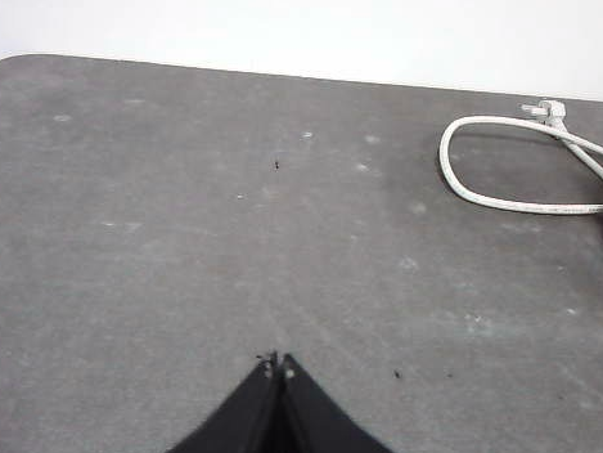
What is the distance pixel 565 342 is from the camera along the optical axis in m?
0.339

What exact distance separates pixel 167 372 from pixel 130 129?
0.327 m

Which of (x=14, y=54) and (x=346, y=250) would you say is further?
(x=14, y=54)

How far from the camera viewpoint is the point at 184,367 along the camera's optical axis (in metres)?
0.293

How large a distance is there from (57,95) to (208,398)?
0.455 m

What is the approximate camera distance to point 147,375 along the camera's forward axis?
11.25 inches

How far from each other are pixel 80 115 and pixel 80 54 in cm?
20.2

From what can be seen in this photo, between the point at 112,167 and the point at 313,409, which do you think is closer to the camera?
the point at 313,409

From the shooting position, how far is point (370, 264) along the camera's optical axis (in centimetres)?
39.1

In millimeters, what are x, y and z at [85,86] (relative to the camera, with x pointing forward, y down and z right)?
(646, -154, -239)

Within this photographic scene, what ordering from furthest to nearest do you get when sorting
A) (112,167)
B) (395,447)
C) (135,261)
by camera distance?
(112,167)
(135,261)
(395,447)

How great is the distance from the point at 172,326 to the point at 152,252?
7.5 cm

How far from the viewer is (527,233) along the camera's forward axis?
0.448 m

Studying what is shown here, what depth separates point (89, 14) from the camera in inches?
27.87

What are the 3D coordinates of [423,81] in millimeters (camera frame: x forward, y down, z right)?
(767, -185, 156)

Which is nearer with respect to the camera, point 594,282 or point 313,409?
point 313,409

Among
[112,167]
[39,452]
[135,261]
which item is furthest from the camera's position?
[112,167]

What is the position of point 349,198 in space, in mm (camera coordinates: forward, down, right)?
(471, -22, 38)

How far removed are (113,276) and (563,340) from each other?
26.9 cm

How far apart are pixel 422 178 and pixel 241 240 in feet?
0.637

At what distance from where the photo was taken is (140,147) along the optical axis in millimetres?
520

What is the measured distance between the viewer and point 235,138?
1.833ft

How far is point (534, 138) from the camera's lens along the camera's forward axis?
628 millimetres
